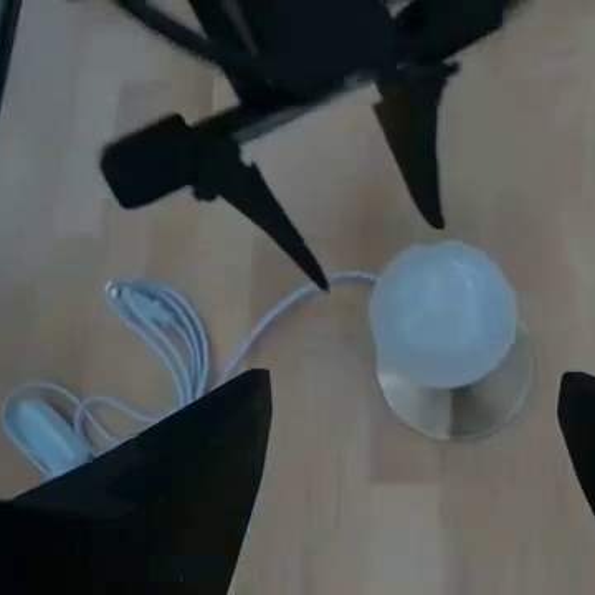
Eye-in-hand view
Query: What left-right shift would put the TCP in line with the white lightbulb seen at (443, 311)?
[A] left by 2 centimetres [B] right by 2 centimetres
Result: B
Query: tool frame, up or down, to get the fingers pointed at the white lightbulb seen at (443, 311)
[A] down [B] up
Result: A
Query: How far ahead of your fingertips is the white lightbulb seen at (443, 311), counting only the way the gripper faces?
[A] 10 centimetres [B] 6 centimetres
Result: A
